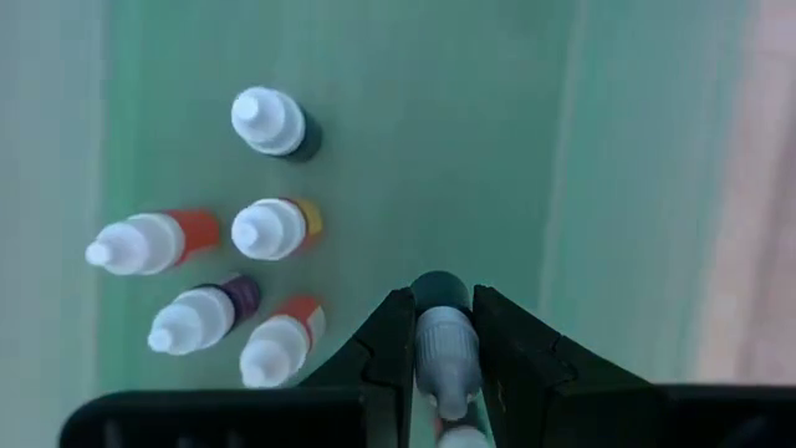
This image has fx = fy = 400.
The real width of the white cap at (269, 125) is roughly 2.1 centimetres.
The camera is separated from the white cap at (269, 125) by 10.7 centimetres.
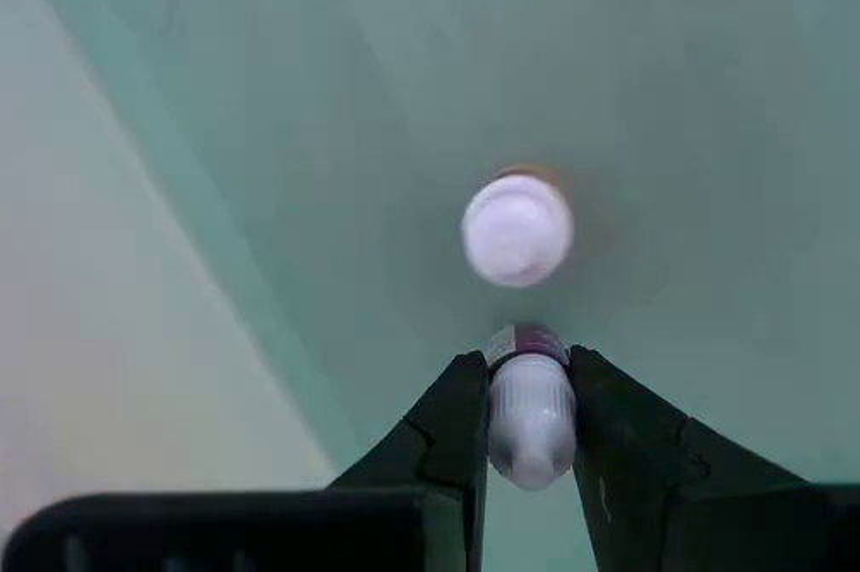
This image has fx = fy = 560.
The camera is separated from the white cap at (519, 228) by 8.4 centimetres.
